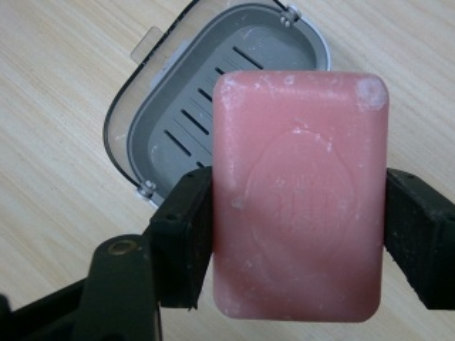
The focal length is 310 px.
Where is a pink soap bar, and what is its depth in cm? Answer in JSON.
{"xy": [300, 121], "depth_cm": 8.3}
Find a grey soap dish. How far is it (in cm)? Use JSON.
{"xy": [225, 39], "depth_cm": 19.1}
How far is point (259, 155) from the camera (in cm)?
8.4
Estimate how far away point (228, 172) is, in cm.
8.6
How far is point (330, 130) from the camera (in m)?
0.083
